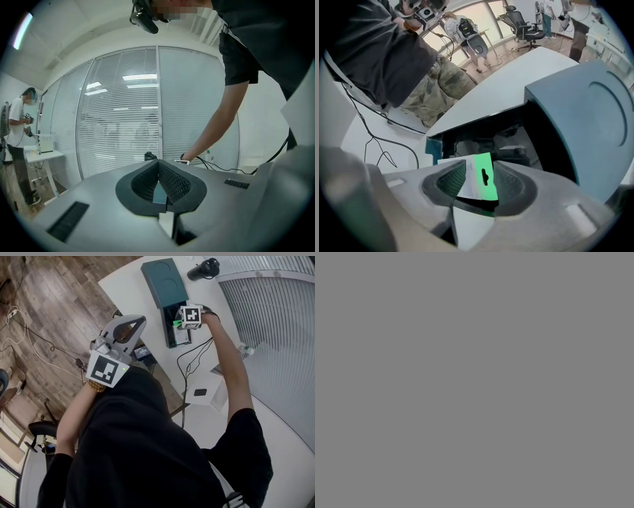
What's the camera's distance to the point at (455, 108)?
22.1 centimeters
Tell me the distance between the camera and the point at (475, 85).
37.4 centimeters
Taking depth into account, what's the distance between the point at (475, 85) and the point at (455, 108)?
22.5 centimeters
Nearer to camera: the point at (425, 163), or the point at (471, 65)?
the point at (425, 163)
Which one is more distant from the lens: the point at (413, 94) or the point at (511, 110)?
the point at (413, 94)
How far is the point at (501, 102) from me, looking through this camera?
15.3 centimeters
